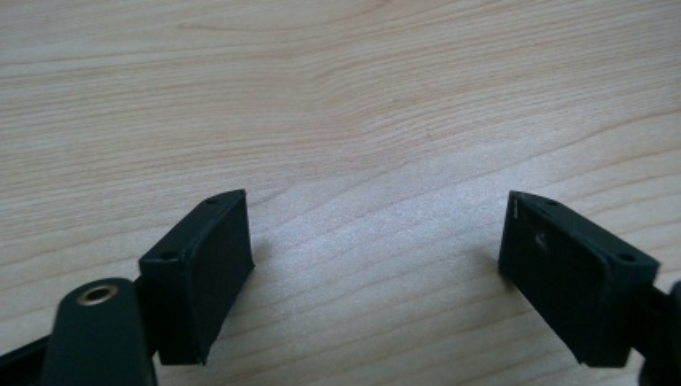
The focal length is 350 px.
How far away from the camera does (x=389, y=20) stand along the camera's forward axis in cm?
15.9

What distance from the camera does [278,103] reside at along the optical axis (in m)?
0.135

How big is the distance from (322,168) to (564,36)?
12.7cm

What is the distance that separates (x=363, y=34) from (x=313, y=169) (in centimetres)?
7.3

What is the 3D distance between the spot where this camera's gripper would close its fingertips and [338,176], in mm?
18

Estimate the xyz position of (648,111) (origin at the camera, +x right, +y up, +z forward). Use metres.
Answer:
(0.118, 0.031, 0.133)

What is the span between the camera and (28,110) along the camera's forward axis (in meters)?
0.133

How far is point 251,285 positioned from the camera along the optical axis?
0.101m

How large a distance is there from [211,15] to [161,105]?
56 millimetres

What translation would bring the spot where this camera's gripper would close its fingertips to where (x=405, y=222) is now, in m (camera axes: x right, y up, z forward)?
(0.011, -0.002, -0.003)

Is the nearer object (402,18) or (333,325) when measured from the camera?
(333,325)

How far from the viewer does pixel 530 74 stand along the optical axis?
14.2cm

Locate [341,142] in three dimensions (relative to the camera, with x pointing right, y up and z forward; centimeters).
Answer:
(0.0, 1.8, 12.6)

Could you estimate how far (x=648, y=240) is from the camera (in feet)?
0.353

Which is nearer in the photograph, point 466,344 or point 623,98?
point 466,344

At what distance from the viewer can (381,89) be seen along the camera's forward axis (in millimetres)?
138

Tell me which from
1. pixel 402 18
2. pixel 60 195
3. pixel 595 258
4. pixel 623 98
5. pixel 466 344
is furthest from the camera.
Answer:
pixel 402 18

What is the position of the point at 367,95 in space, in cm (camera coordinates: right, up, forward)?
(1.0, 3.8, 13.7)

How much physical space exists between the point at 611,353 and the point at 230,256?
7.8cm

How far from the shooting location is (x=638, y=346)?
6.1cm

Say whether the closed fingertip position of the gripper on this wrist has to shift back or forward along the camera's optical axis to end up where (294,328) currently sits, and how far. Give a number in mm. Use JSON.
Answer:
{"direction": "back", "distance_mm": 18}

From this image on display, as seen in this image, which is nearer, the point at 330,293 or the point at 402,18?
the point at 330,293

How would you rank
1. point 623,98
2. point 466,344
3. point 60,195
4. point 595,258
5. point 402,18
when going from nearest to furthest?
point 595,258, point 466,344, point 60,195, point 623,98, point 402,18

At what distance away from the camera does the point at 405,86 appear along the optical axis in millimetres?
139

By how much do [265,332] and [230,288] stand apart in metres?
0.024

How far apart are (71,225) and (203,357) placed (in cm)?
7.6

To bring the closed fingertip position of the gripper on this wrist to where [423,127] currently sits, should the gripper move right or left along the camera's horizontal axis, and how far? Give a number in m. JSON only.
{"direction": "right", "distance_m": 0.021}
